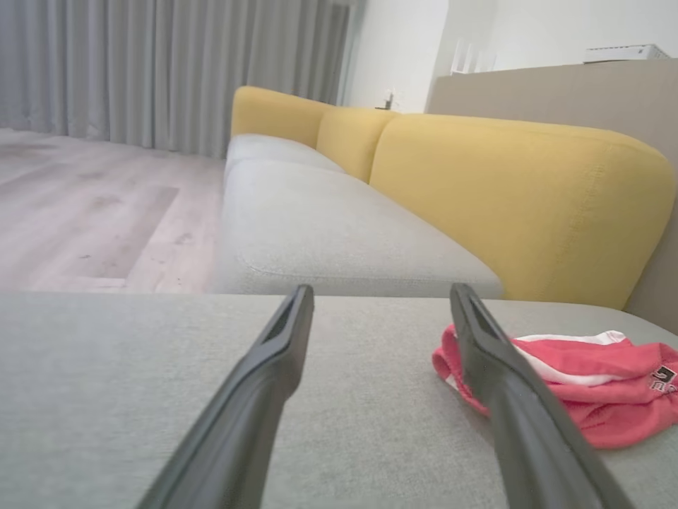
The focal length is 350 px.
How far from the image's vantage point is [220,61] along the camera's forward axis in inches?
125.74

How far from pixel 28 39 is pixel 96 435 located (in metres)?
3.83

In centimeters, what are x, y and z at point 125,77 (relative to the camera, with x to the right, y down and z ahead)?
(-175.2, -146.1, 305.9)

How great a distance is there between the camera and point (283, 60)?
3.31 meters

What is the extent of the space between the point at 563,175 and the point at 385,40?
219.5cm

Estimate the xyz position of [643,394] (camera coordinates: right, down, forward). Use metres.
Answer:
(0.255, 0.118, 0.249)

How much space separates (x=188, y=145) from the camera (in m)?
3.37

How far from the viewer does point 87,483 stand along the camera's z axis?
17.3 centimetres

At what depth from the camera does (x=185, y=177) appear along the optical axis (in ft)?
8.20

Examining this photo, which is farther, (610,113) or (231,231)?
(610,113)

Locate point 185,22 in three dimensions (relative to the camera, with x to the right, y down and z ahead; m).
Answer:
(-1.261, -1.921, 3.027)

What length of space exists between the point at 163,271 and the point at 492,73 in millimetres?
1435

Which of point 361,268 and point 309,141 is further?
point 309,141

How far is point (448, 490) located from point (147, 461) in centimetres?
16.7

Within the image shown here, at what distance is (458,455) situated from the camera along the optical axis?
0.21 metres

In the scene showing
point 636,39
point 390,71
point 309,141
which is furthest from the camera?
point 309,141

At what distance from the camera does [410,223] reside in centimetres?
88.9

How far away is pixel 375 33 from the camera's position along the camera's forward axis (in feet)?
8.50

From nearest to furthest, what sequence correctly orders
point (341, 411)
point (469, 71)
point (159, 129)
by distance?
point (341, 411)
point (469, 71)
point (159, 129)

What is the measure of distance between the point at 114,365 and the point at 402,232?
2.026ft

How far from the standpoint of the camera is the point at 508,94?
1.23 meters

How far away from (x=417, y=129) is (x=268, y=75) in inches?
100.50

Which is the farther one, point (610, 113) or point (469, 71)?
point (469, 71)
